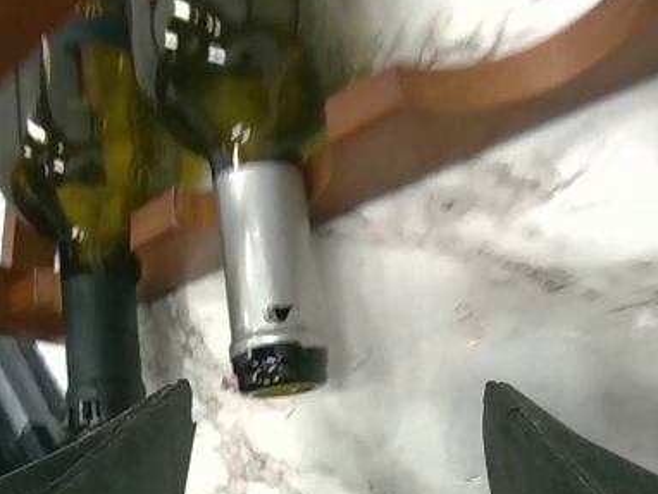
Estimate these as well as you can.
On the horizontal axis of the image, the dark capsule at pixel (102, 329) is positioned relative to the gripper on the left.
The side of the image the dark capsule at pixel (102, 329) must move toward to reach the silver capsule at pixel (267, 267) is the right.
